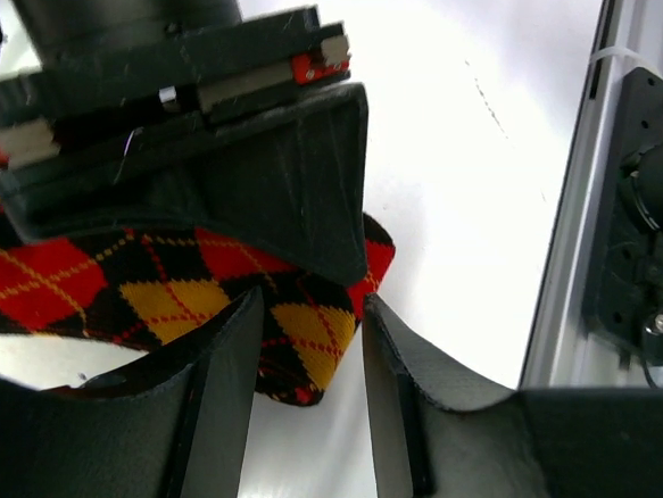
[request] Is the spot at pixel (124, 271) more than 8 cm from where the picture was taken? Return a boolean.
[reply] true
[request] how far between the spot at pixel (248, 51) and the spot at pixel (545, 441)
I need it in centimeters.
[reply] 10.5 cm
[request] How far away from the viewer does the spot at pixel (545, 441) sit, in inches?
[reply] 1.2 in
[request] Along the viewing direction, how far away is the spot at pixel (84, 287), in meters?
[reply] 0.169 m
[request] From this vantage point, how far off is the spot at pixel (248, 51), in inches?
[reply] 4.3 in
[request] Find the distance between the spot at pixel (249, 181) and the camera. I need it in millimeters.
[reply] 130 mm
